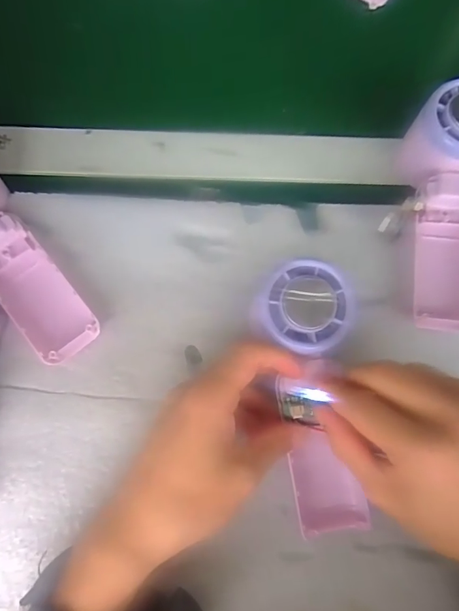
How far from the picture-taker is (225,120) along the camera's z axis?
20.14 inches

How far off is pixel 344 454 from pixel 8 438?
0.21 meters

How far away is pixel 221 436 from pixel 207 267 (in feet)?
0.44

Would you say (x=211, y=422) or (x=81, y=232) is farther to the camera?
(x=81, y=232)

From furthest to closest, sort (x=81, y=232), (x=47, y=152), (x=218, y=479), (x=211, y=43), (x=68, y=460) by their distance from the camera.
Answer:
(x=211, y=43)
(x=47, y=152)
(x=81, y=232)
(x=68, y=460)
(x=218, y=479)

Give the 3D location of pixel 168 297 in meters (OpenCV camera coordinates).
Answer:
(-0.043, -0.005, 0.297)

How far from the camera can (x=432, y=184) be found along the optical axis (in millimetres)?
309

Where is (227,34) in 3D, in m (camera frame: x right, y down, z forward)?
(-0.003, -0.278, 0.468)

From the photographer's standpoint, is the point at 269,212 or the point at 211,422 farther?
the point at 269,212

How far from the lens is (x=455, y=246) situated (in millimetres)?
307

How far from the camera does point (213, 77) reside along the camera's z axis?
0.49 meters

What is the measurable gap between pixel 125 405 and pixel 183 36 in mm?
404

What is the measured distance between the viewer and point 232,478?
210 mm

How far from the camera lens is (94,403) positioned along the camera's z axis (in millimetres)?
271

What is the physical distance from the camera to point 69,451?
0.26m

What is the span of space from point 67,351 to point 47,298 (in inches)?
1.56

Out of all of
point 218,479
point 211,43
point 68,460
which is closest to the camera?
point 218,479

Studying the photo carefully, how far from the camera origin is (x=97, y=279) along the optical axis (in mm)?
293

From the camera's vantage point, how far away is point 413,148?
0.32 metres

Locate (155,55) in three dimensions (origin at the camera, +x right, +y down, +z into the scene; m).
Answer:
(-0.083, -0.273, 0.491)

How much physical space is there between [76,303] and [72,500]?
127 mm

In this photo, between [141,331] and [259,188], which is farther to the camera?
[259,188]

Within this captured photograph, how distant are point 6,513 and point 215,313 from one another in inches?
7.33
